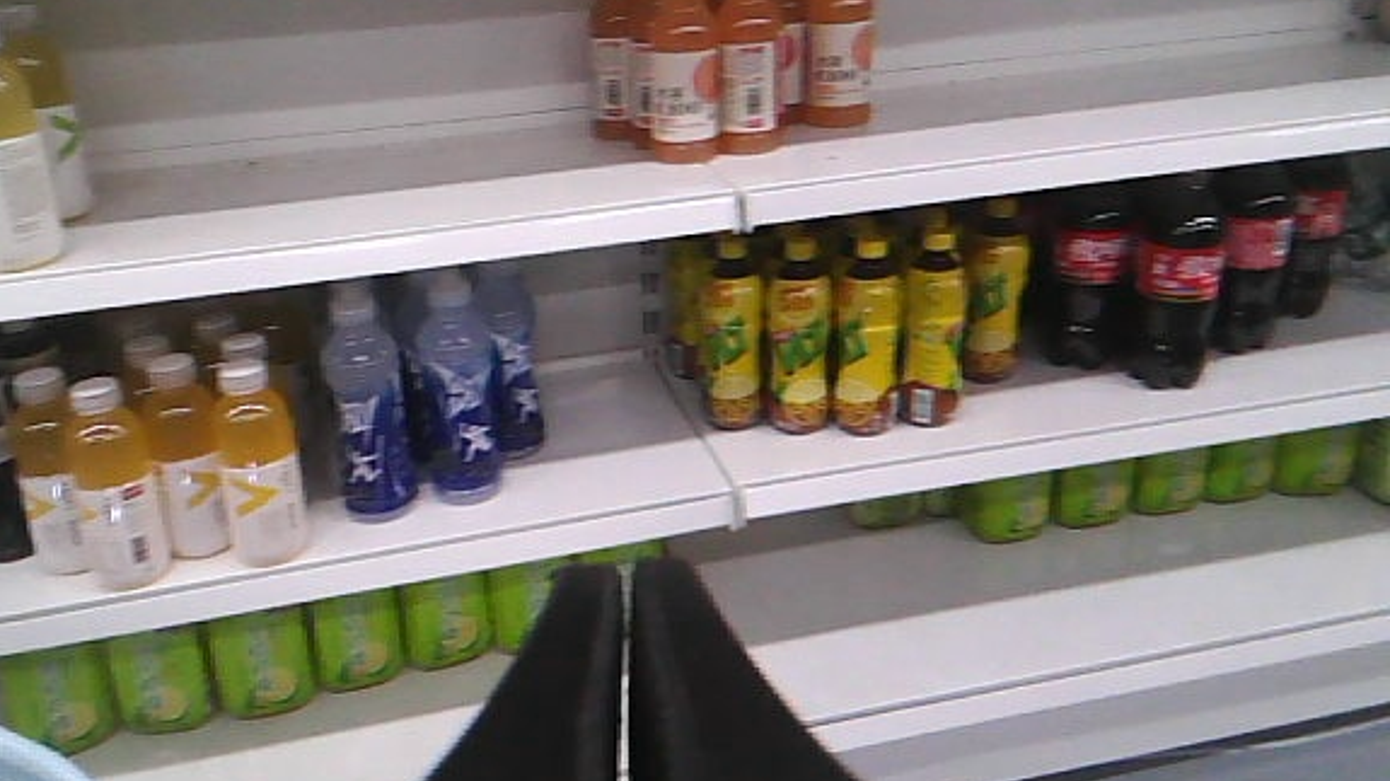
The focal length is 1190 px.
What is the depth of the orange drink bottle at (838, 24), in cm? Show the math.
Physical size ~ 6.4 cm
Opposite edges: (810, 24), (873, 26)
Size in the image = sqrt((873 - 810)**2 + (26 - 24)**2) = 63 px
Depth = focal length * physical size / size in the image = 1190 * 6.4 / 63 = 120.9 cm
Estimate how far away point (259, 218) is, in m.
1.05
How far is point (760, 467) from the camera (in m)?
1.20
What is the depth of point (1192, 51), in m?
1.44
